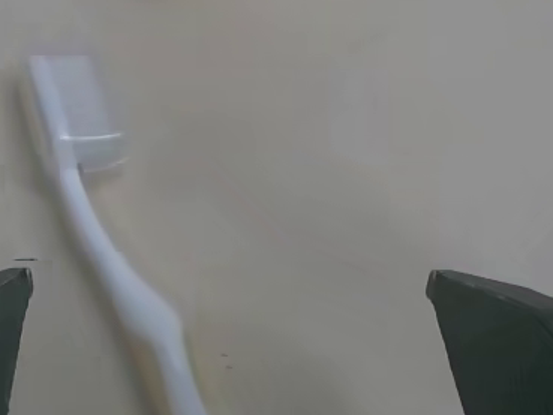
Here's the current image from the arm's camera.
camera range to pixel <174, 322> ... 118 mm
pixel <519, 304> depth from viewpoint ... 80 mm
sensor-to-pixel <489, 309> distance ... 87 mm
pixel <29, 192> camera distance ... 137 mm
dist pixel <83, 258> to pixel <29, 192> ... 24 mm
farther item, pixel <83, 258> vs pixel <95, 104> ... pixel <95, 104>
